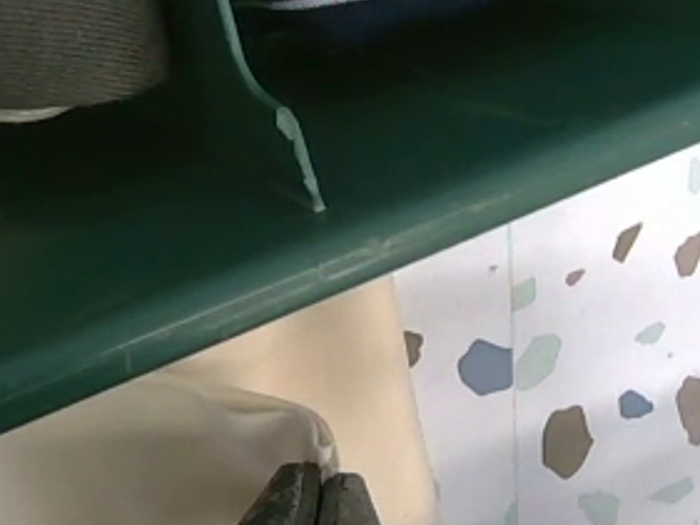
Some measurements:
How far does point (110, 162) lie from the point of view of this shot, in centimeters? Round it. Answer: 11 cm
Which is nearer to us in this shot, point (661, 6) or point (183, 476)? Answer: point (661, 6)
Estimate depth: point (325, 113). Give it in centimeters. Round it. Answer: 11 cm
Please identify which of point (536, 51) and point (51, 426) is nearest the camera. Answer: point (536, 51)
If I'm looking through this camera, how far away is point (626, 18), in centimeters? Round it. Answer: 12 cm
